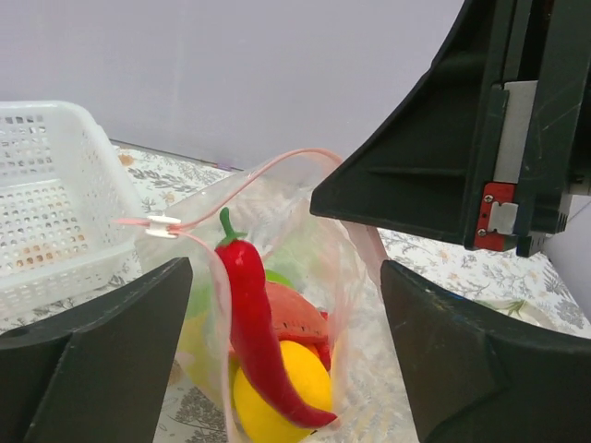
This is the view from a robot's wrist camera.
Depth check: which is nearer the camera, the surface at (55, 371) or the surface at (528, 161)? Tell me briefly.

The nearer one is the surface at (55, 371).

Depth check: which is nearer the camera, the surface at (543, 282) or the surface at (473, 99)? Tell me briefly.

The nearer one is the surface at (473, 99).

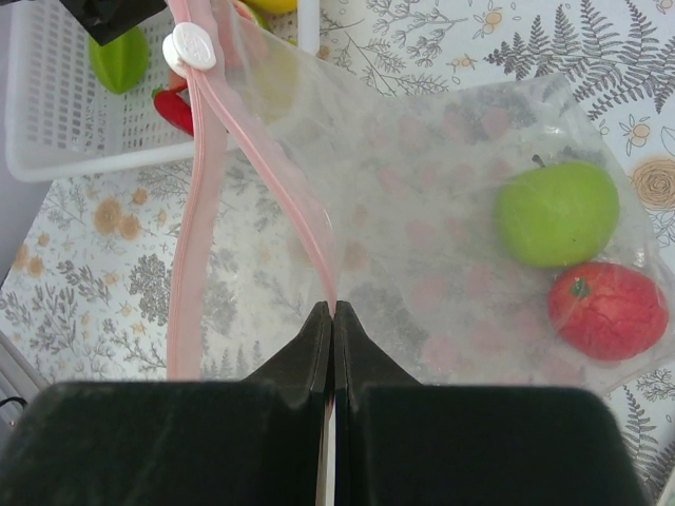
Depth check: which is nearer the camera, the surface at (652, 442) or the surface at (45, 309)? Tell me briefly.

The nearer one is the surface at (652, 442).

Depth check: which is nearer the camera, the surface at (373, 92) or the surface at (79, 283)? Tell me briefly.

The nearer one is the surface at (373, 92).

